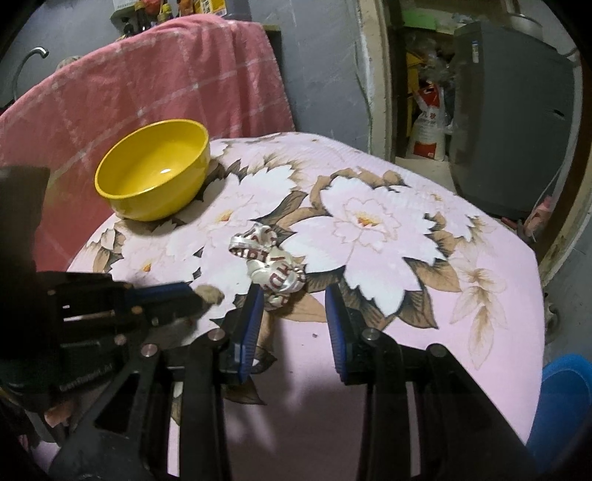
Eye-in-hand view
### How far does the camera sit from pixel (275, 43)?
approximately 431 millimeters

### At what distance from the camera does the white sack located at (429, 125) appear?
approximately 1050 millimeters

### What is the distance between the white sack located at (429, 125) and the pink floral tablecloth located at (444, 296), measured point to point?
approximately 1367 millimeters

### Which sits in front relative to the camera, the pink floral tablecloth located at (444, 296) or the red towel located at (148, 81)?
the pink floral tablecloth

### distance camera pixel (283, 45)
approximately 429 millimeters

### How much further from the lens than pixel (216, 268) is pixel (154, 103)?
approximately 74 millimeters

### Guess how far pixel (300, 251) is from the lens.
approximately 156 millimeters

